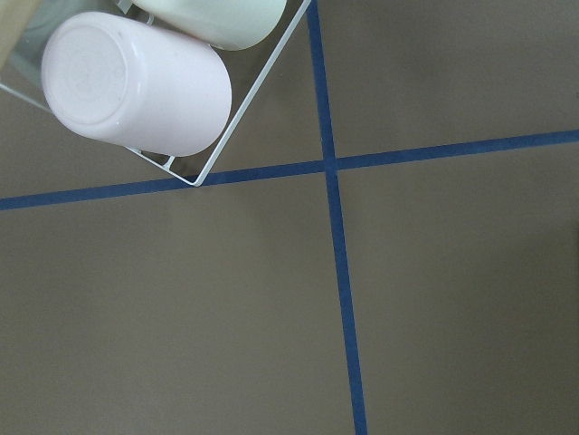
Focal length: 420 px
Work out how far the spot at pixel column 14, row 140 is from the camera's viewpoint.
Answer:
36.0 cm
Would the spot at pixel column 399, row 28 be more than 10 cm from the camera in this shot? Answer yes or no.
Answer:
Yes
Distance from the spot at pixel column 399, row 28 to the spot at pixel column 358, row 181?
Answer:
13.1 cm
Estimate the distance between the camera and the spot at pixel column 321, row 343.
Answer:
34.6 cm
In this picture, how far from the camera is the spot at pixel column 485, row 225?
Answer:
34.1 cm
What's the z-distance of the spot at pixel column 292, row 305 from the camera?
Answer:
34.7 cm
